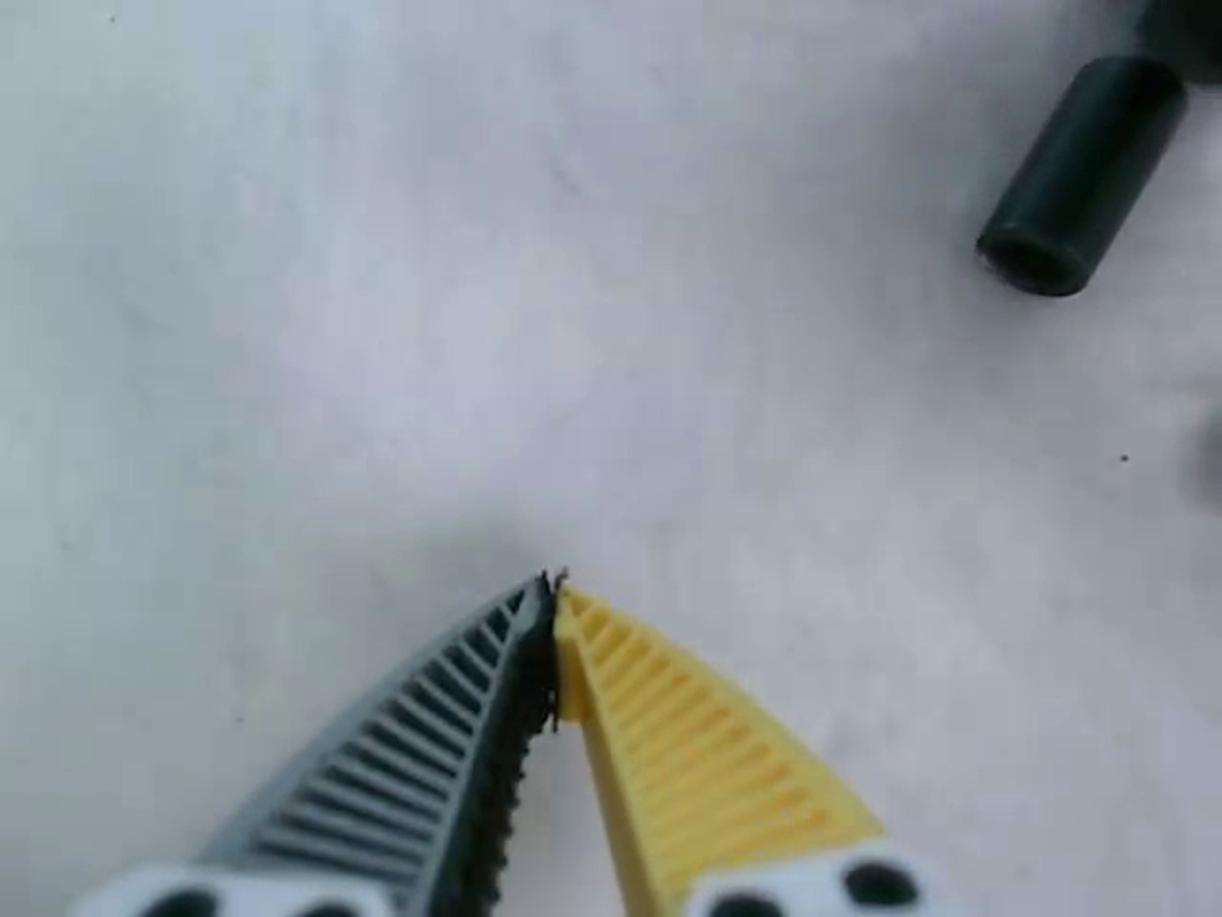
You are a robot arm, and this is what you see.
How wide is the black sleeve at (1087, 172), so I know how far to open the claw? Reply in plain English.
The estimated width of the black sleeve at (1087, 172) is 1.7 cm.
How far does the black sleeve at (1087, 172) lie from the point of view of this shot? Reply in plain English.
The black sleeve at (1087, 172) sits 13.0 cm from the camera.
